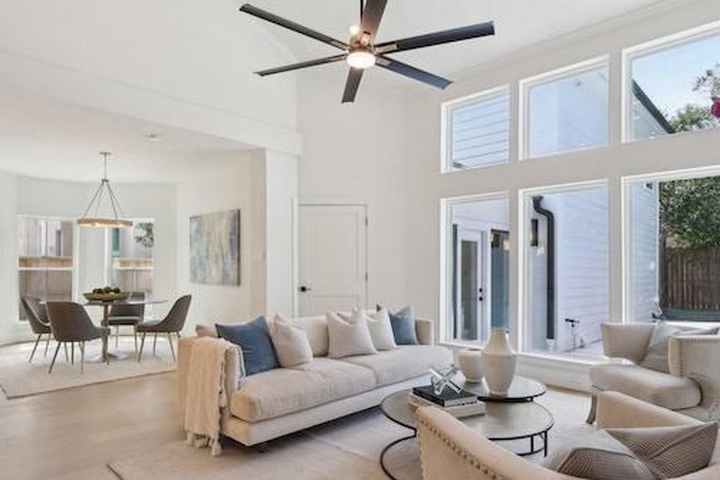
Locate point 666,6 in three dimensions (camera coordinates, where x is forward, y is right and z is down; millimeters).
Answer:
(4669, 2849, -2170)

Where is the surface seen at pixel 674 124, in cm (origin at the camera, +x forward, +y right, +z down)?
(471, 299, -109)

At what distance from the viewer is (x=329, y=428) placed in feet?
12.0

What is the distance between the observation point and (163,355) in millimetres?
6382

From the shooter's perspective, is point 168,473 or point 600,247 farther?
point 600,247

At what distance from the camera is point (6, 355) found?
20.3 feet

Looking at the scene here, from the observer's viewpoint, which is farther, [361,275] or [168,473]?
[361,275]

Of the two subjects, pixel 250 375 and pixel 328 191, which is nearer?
pixel 250 375

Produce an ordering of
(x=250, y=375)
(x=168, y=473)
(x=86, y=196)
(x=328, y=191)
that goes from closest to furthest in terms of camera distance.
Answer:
(x=168, y=473), (x=250, y=375), (x=328, y=191), (x=86, y=196)

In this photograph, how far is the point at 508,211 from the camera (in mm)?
5854

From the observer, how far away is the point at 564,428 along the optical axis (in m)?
3.75

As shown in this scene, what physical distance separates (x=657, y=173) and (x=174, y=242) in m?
7.09

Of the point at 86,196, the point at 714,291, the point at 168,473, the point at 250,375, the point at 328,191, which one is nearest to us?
the point at 168,473

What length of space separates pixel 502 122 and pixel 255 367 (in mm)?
4228

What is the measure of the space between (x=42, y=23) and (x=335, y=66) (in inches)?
125

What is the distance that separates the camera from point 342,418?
3905 mm

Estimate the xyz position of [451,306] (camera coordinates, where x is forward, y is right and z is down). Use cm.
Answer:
(638, 123, 91)

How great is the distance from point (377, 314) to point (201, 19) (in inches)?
143

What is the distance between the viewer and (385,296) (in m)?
6.39

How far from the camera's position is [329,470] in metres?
2.91

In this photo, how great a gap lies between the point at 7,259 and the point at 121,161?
108 inches

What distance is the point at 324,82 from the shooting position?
6305 mm

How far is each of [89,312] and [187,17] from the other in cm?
524
